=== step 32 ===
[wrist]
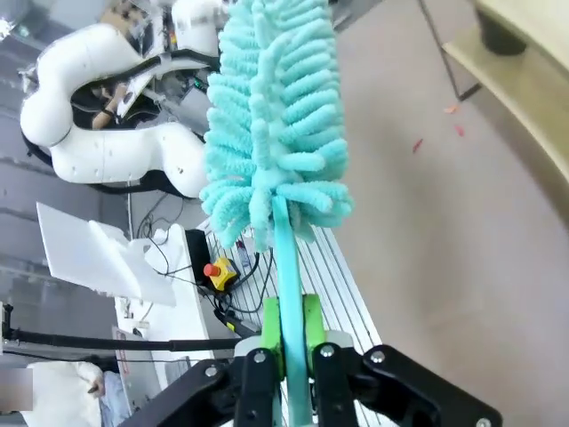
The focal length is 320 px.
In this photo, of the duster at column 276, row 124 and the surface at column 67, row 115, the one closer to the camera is the duster at column 276, row 124.
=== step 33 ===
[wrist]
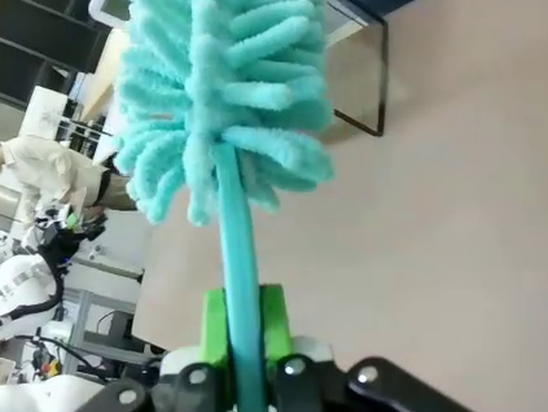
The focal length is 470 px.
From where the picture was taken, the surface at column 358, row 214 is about 65 centimeters away.
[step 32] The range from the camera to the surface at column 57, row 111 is 46 centimeters.
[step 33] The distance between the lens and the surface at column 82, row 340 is 233 centimeters.
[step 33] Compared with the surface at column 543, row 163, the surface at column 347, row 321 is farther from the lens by 17 centimeters.
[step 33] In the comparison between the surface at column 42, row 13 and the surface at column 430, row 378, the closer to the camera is the surface at column 430, row 378.
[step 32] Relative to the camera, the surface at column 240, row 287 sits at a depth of 97 centimeters.
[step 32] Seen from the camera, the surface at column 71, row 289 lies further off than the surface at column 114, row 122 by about 30 centimeters.
